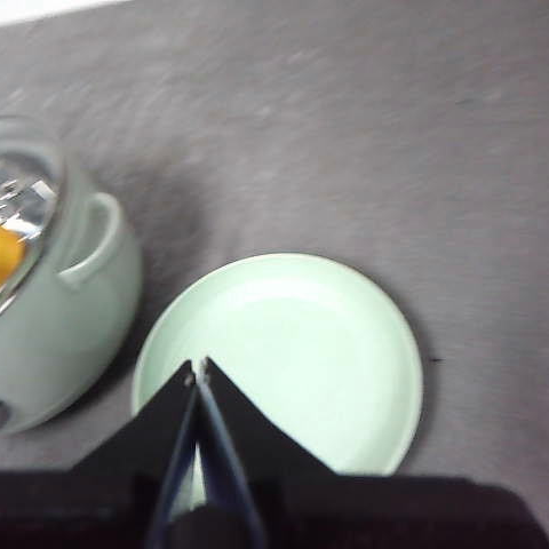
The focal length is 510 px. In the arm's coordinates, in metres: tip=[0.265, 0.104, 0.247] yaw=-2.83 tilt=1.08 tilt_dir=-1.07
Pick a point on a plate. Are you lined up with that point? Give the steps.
Plate: at (283, 361)
Going straight down, the gripper lands: below the picture
Error right in the picture: about -0.009 m
Error up in the picture: about 0.125 m
Picture right, in the arm's axes = (cos(yaw), sin(yaw)) = (cos(-2.83), sin(-2.83)) = (-0.952, -0.307)
Picture up, in the arm's axes = (-sin(yaw), cos(yaw)) = (0.307, -0.952)
Move = error right * picture right + error up * picture up = -0.009 * (-0.952, -0.307) + 0.125 * (0.307, -0.952) = (0.047, -0.116) m
Target = tip + move = (0.265, 0.104) + (0.047, -0.116) = (0.312, -0.012) m
Distance to move = sqrt(0.047^2 + (-0.116)^2) = 0.125 m
Lined up (within 0.02 m)? 0.125 >= 0.02, so no
